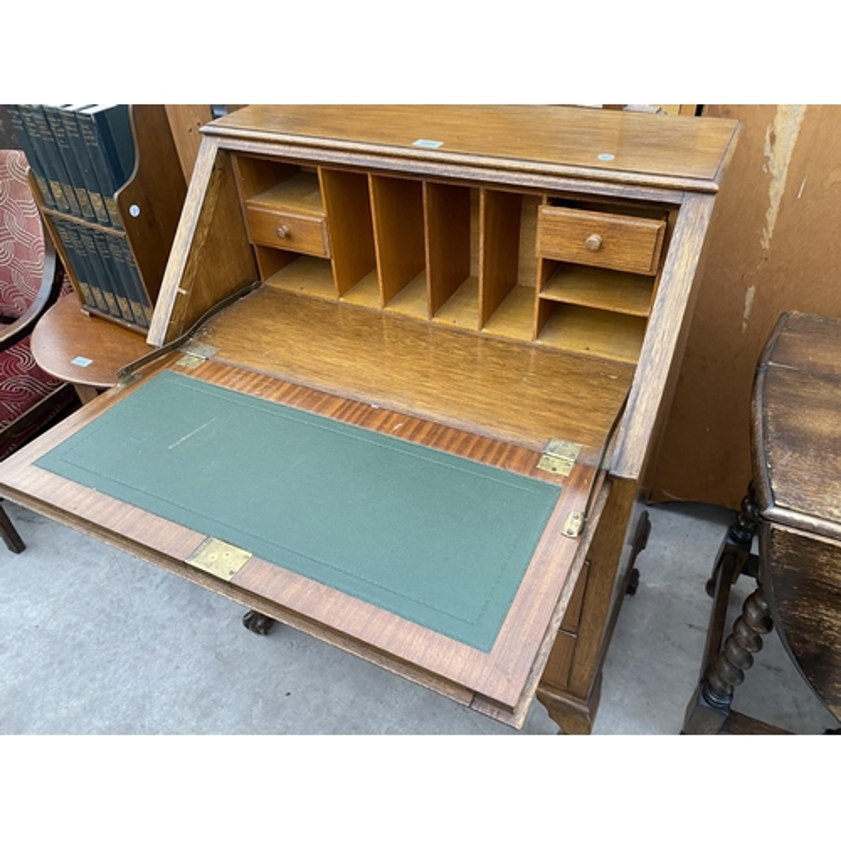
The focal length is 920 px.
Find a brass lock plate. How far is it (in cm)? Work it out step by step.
Pixel: (219, 559)
Opposite edges: (190, 555), (248, 560)
Apparent span = √((248 - 190)² + (560 - 555)²) = 58 px
Actual span ≈ 7.0 cm
Distance from the camera = focal length × actual span / apparent span = 920 × 7.0 / 58 = 111.0 cm
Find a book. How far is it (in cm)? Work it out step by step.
Pixel: (100, 162)
Opposite edges: (83, 106), (121, 229)
Apparent span = √((121 - 83)² + (229 - 106)²) = 129 px
Actual span ≈ 22.0 cm
Distance from the camera = focal length × actual span / apparent span = 920 × 22.0 / 129 = 156.9 cm
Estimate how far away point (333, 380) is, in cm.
134.0
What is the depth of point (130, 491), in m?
1.190
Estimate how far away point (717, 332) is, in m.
1.652
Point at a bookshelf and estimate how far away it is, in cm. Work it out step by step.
Pixel: (106, 199)
Opposite edges: (79, 106), (143, 333)
Apparent span = √((143 - 79)² + (333 - 106)²) = 236 px
Actual span ≈ 42.4 cm
Distance from the camera = focal length × actual span / apparent span = 920 × 42.4 / 236 = 165.3 cm
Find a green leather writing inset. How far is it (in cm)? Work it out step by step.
Pixel: (320, 498)
Opposite edges: (78, 433), (527, 564)
Apparent span = √((527 - 78)² + (564 - 433)²) = 468 px
Actual span ≈ 59.4 cm
Distance from the camera = focal length × actual span / apparent span = 920 × 59.4 / 468 = 116.8 cm
